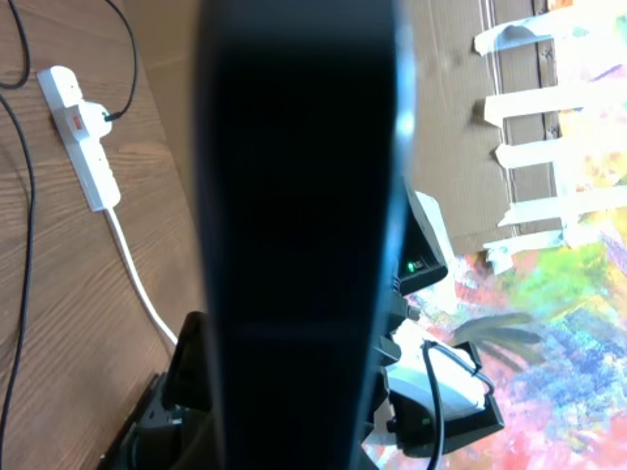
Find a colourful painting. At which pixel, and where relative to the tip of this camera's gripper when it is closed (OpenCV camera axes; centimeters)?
(600,263), offset (70.5, 3.5, 97.9)

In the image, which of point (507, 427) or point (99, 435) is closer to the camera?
point (99, 435)

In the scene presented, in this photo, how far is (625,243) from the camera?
106.2 centimetres

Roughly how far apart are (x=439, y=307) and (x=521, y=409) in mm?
407

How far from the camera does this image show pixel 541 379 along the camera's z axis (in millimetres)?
1176

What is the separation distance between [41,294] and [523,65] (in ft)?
3.262

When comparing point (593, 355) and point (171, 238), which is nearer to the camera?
point (171, 238)

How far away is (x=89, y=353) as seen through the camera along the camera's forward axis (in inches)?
20.81

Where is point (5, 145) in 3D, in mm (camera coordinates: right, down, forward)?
(-355, -103, 464)

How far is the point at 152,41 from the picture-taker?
2.999ft

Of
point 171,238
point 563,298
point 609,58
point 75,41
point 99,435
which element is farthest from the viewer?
point 563,298

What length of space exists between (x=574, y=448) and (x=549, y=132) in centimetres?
90.2

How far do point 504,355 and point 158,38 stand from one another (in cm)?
116.0

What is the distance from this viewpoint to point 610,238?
1.057m

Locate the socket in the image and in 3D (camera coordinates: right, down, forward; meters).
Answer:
(84, 145), at (-0.327, -0.127, 0.582)

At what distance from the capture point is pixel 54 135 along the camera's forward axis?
21.91 inches

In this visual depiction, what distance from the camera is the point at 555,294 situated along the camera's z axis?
3.598 ft

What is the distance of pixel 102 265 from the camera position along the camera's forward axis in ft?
1.967

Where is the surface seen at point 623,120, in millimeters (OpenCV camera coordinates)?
(688, -254, 981)
